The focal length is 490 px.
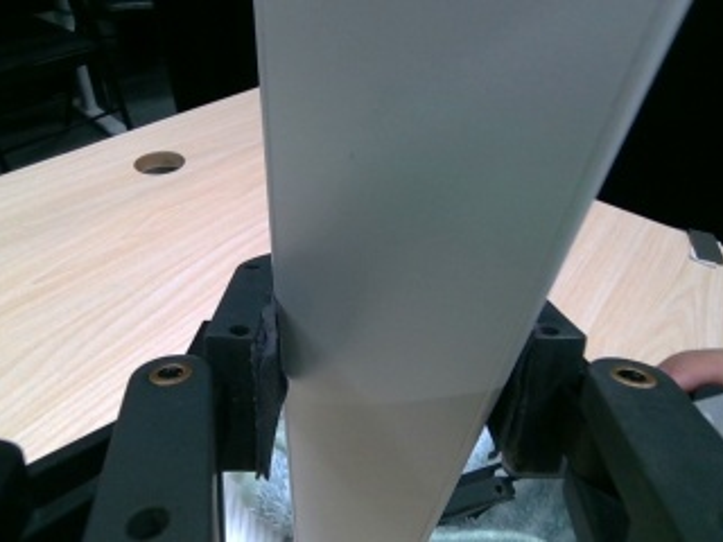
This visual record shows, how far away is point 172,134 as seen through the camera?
0.529 m

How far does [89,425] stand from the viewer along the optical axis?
0.842ft

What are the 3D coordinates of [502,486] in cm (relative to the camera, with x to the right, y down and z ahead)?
(5.5, 8.4, 19.4)

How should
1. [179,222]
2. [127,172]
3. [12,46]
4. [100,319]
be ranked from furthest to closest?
1. [12,46]
2. [127,172]
3. [179,222]
4. [100,319]

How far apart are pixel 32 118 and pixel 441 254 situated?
2.200m

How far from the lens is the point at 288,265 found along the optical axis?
74 mm

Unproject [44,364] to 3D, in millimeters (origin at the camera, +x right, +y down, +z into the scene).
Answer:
(-192, 57, 284)

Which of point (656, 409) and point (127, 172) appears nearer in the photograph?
point (656, 409)

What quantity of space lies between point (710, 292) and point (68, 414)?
460 millimetres

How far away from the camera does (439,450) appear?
0.091 metres

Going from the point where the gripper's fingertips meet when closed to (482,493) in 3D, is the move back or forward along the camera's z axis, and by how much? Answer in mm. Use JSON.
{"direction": "forward", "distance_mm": 79}

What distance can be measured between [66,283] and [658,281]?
0.452 m

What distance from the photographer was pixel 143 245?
37.9 cm

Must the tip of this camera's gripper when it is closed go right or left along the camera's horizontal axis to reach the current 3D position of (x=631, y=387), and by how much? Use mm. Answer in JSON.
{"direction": "right", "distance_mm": 35}

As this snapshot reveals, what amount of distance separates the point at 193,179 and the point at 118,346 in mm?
210

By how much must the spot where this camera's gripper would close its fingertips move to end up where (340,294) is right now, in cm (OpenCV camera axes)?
(-0.6, -0.4, -4.0)

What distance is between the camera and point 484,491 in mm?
193

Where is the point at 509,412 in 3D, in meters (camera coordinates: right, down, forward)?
(0.025, 0.024, 0.086)

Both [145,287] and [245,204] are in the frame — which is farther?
[245,204]

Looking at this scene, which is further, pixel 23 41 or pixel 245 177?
pixel 23 41

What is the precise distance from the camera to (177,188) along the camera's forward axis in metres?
0.447

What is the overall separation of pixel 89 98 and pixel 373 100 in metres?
2.148

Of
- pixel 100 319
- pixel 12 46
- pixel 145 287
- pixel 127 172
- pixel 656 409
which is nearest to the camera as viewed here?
pixel 656 409

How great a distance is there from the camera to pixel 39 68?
1.251 metres

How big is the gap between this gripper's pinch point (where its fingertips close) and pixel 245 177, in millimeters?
388

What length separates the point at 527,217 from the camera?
0.200 feet

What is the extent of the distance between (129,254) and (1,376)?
125mm
